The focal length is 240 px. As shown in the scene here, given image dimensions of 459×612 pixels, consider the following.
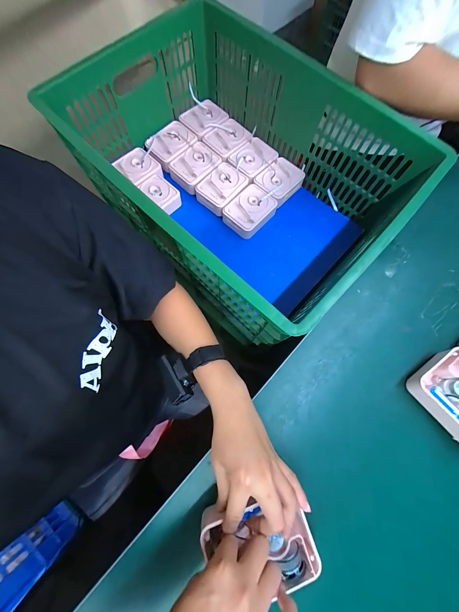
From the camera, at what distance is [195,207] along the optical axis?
65.5 cm

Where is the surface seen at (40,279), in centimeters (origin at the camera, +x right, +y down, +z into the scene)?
(-15.4, -2.2, 19.4)

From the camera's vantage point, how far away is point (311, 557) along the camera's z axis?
289mm

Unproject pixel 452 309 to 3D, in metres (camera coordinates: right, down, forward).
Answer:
(0.396, 0.006, 0.421)

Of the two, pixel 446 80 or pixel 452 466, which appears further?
pixel 446 80

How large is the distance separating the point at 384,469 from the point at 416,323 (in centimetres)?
25.5

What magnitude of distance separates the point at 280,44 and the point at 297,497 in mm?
808

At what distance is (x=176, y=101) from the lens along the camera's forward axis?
0.66 metres

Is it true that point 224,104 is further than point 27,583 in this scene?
Yes

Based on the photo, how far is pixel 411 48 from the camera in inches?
16.20

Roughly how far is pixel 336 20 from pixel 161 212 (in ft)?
6.04

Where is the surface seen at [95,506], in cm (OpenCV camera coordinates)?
(-28.7, 43.0, 50.9)

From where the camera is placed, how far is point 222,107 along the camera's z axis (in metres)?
0.72

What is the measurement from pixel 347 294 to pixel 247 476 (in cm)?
32.5

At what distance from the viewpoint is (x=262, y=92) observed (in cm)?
61.5

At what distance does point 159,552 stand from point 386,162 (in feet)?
2.66

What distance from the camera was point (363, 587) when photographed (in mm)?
353

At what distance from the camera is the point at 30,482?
0.673 ft

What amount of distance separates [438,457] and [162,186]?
0.79m

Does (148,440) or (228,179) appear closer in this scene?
(148,440)

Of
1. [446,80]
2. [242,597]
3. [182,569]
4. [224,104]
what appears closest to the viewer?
[242,597]

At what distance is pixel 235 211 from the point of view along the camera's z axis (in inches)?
24.26

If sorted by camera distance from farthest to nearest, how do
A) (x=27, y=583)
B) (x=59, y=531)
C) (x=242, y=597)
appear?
1. (x=59, y=531)
2. (x=27, y=583)
3. (x=242, y=597)
